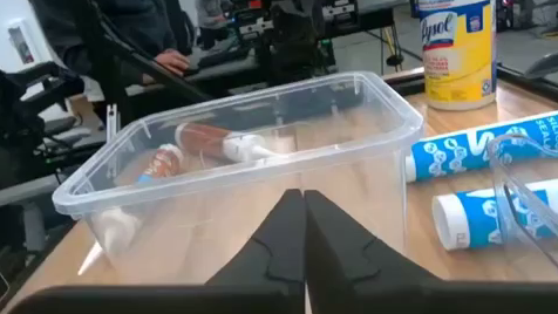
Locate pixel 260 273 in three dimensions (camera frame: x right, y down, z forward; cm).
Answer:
(-0.3, 1.9, 6.1)

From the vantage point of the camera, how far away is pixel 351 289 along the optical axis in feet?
0.213

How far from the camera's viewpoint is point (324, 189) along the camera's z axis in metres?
0.242

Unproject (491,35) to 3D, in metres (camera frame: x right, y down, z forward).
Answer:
(0.317, -0.181, 0.565)

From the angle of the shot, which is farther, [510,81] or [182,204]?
[510,81]

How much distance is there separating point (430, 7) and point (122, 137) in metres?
0.481

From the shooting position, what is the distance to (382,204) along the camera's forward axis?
9.73 inches

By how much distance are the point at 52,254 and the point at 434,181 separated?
1.554 feet

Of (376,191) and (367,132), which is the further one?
(367,132)

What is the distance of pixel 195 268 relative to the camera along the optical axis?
0.269 metres

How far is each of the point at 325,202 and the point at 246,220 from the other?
16.1 cm

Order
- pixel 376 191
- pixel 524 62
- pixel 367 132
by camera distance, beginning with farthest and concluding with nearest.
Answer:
pixel 524 62
pixel 367 132
pixel 376 191

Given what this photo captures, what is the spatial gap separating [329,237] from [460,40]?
0.579 metres

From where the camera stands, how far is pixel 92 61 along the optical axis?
0.708m

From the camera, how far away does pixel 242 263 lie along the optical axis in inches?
2.55

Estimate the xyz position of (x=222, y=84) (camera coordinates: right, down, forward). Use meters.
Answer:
(-0.163, -0.206, 1.074)

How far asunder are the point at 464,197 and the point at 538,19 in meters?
5.076

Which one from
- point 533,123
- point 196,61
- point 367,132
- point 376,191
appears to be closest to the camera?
point 376,191

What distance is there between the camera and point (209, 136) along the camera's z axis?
1.225 ft

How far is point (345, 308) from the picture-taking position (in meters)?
0.068

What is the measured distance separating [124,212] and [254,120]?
169 millimetres

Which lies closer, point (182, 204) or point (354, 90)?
point (182, 204)

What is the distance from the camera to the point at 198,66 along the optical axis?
3.751 feet
